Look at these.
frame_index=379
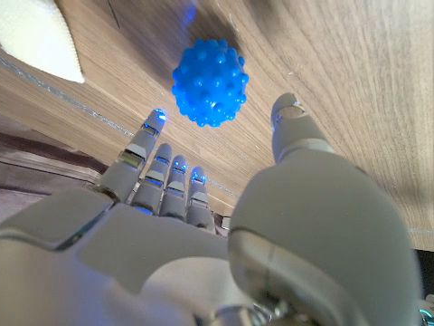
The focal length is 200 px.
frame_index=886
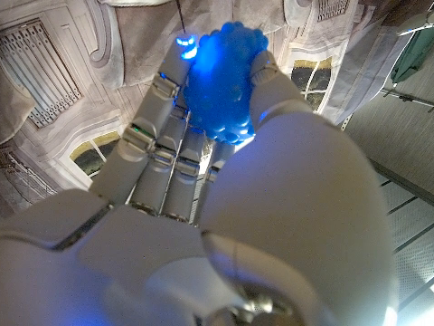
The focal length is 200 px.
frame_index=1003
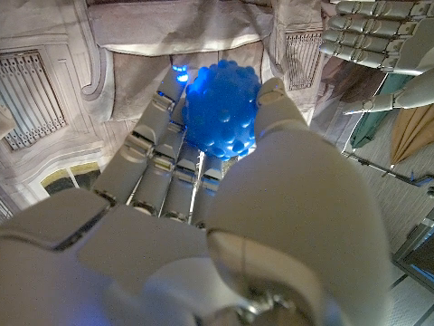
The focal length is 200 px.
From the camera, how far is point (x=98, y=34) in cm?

43.0 cm

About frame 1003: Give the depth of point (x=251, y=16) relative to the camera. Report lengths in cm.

64.7 cm

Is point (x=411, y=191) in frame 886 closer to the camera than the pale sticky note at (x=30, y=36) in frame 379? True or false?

False

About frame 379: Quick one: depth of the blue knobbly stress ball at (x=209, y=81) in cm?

13.9 cm

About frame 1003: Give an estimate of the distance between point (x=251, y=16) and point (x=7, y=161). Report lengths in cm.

76.1 cm

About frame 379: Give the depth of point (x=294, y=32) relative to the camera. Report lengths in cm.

15.3 cm

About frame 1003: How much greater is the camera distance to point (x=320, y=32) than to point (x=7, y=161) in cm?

36.5 cm

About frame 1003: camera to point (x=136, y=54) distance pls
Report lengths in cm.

52.0 cm

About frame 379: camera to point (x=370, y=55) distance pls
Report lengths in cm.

16.1 cm

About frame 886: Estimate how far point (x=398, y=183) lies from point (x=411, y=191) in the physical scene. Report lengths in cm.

9.3 cm

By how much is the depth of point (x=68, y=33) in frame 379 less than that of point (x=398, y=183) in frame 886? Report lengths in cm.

172.5 cm

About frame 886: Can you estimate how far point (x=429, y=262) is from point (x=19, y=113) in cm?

222.8 cm

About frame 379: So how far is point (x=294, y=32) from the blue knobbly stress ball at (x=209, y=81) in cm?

6.9 cm

